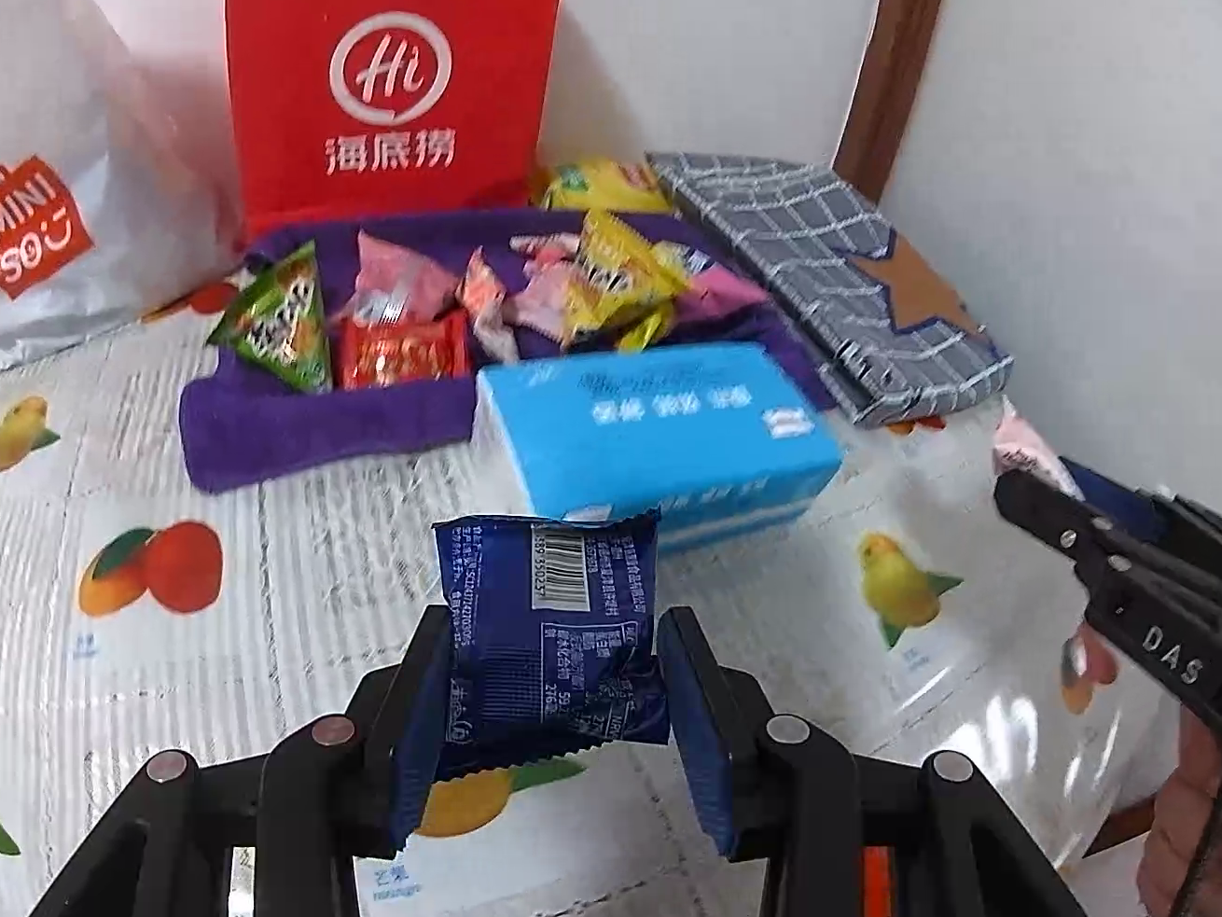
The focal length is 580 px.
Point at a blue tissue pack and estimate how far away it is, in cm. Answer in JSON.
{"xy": [661, 435], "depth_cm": 23.1}
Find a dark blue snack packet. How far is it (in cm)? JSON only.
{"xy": [550, 634], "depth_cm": 10.5}
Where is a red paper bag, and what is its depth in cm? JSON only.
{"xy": [391, 61], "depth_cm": 30.1}
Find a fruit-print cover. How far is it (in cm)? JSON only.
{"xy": [148, 574], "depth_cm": 21.3}
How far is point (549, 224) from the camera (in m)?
0.427
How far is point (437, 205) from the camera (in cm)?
39.8
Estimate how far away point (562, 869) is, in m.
0.164
